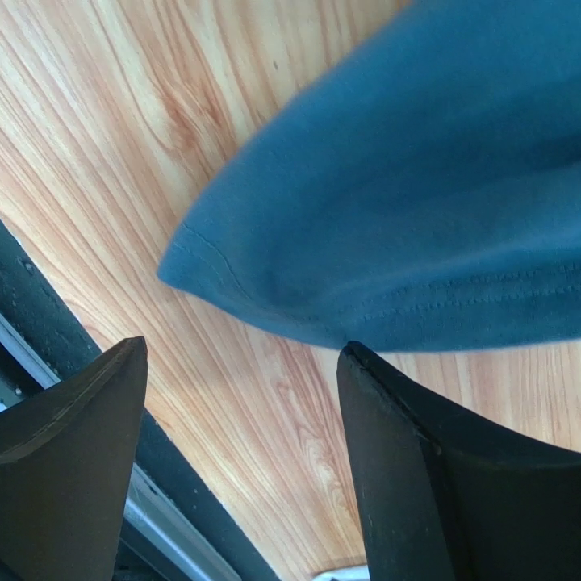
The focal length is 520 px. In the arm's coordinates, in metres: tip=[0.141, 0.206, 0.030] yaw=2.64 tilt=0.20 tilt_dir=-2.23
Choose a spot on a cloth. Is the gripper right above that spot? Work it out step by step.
Cloth: pixel (494, 194)
Spot straight below the gripper: (238, 313)
Gap right in the picture ~ 0.067 m
Gap up in the picture ~ 0.041 m
Picture right, in the arm's axes = (cos(yaw), sin(yaw)) = (cos(2.64), sin(2.64)) = (-0.877, 0.481)
Picture up, in the arm's axes = (-sin(yaw), cos(yaw)) = (-0.481, -0.877)
Move = gap right * picture right + gap up * picture up = 0.067 * (-0.877, 0.481) + 0.041 * (-0.481, -0.877) = (-0.078, -0.004) m
Target = tip + move = (0.141, 0.206) + (-0.078, -0.004) = (0.063, 0.202) m
Distance to move = sqrt((-0.078)**2 + (-0.004)**2) = 0.078 m
Lined up (within 0.02 m)? 0.078 >= 0.02, so no
